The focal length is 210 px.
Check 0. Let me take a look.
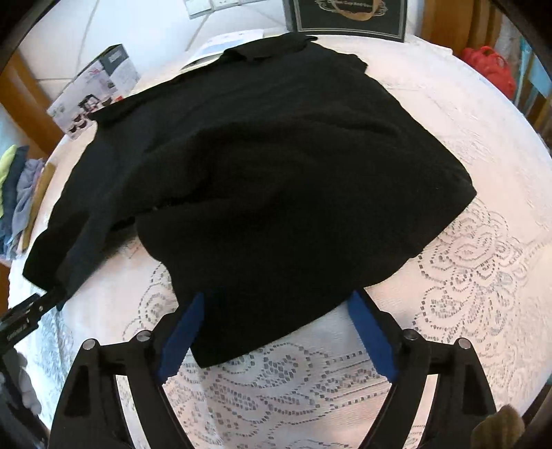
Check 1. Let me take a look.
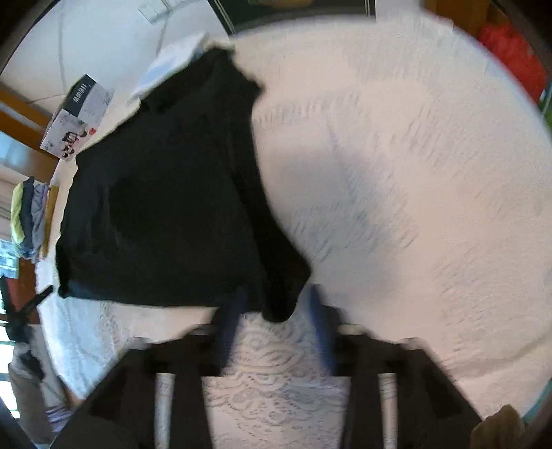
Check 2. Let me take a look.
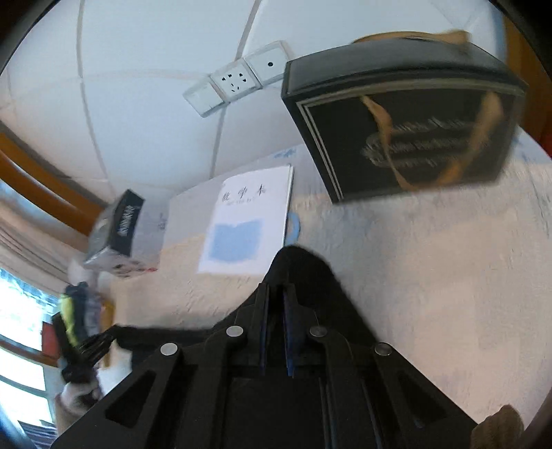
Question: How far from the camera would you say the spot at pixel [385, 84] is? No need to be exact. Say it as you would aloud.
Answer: one hundred thirty-four millimetres

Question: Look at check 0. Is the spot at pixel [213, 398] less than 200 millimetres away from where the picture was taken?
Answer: yes

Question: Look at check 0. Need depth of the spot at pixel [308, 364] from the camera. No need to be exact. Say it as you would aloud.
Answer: one hundred two millimetres

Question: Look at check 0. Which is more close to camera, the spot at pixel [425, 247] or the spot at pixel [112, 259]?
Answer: the spot at pixel [425, 247]

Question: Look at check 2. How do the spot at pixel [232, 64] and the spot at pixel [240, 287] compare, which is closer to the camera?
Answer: the spot at pixel [240, 287]

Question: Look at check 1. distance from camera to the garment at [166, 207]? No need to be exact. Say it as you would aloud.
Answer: one hundred ninety-one millimetres

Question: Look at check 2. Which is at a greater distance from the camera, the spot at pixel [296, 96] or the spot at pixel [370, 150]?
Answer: the spot at pixel [370, 150]

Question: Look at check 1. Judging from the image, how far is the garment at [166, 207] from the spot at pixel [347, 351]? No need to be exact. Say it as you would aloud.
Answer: one hundred ninety-six millimetres

